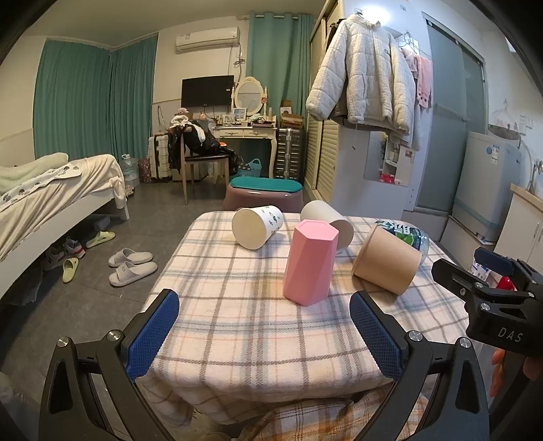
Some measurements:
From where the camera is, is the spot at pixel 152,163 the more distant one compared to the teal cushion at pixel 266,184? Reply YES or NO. YES.
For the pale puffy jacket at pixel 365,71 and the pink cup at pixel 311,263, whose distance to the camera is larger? pale puffy jacket
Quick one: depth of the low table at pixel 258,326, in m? 0.222
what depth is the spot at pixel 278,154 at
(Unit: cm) 229.5
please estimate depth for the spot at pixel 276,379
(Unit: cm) 16.4
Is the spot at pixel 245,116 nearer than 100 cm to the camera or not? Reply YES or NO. NO.
